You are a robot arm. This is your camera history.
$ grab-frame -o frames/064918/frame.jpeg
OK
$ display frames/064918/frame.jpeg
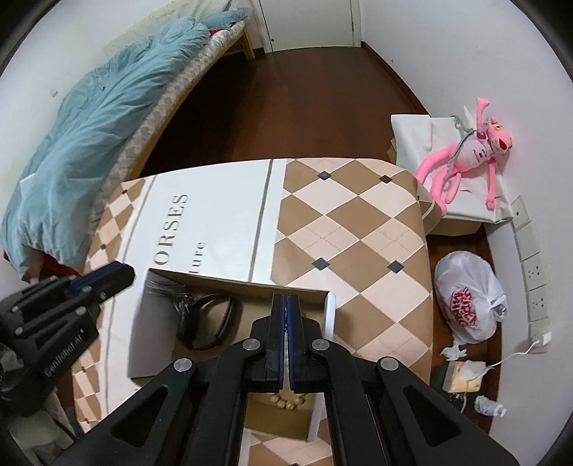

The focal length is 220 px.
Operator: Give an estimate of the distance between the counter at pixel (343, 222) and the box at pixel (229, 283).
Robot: About 148 mm apart.
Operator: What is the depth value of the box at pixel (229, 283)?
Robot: Close to 176 mm.
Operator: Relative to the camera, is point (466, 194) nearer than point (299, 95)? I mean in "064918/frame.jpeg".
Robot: yes
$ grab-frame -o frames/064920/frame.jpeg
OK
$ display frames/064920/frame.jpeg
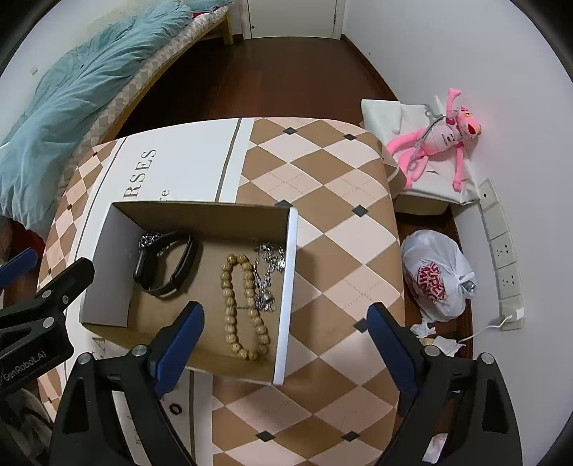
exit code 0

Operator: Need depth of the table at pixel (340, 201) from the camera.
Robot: 237 mm.
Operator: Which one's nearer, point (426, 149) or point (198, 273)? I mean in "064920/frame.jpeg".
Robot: Point (198, 273) is nearer.
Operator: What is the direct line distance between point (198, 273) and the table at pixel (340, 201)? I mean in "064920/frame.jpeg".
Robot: Best guess: 169 mm.
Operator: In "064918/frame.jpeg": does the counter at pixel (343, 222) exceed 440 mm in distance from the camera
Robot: no
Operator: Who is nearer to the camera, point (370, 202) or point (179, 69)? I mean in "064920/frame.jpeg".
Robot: Closer: point (370, 202)
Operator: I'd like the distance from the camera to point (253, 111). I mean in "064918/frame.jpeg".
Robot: Roughly 1097 mm from the viewpoint.
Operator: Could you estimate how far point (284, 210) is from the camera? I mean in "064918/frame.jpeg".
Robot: The depth is 270 mm.
